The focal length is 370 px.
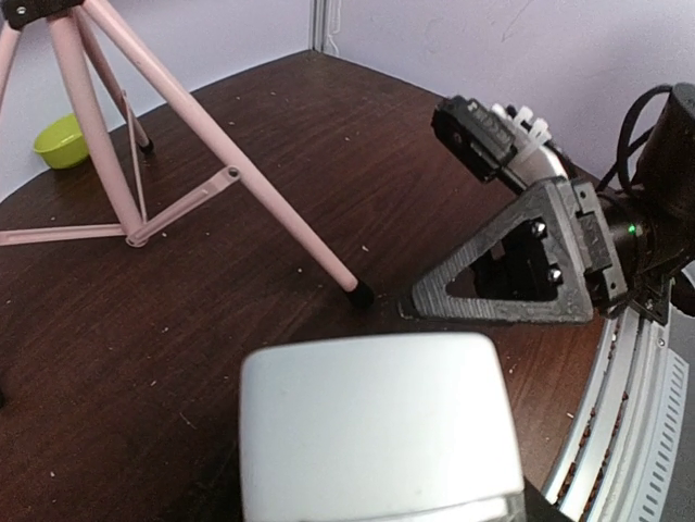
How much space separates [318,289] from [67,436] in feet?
0.824

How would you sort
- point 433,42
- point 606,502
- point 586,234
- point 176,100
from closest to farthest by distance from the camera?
point 586,234 < point 176,100 < point 606,502 < point 433,42

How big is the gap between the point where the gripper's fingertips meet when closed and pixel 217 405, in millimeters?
190

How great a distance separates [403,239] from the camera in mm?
363

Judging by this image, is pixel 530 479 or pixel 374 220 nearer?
pixel 530 479

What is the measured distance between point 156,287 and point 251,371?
0.290 m

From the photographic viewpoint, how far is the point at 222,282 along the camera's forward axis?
31.2cm

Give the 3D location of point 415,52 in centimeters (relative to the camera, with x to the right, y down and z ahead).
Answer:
(11.7, -43.6, 63.5)

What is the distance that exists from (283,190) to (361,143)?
0.140 m

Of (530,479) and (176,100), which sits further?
(530,479)

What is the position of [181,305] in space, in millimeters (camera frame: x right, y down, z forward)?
(-152, 29, 294)

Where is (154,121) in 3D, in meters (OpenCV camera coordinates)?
(-0.317, -0.236, 0.482)

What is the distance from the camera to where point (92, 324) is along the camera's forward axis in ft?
0.882

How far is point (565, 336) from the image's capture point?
1.010ft

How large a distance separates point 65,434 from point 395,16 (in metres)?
0.813

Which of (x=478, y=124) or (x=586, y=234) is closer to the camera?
(x=586, y=234)

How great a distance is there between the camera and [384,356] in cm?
6.0

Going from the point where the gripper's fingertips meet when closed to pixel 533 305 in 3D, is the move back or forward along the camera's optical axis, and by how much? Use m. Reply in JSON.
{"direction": "forward", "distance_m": 0.049}

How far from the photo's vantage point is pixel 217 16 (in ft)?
1.686

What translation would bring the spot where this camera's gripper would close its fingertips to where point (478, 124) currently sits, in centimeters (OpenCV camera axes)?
(6.8, -13.6, 9.5)

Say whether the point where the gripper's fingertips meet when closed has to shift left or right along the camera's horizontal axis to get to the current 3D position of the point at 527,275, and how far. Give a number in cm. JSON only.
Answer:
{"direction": "right", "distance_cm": 8.0}

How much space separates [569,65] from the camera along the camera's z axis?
0.464 meters

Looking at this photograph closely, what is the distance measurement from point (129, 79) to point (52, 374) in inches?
18.40

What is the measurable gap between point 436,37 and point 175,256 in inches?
23.60

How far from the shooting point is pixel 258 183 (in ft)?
0.721

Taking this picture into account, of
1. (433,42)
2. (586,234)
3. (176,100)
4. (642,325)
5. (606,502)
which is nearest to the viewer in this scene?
(586,234)

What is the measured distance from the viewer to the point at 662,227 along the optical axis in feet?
0.544
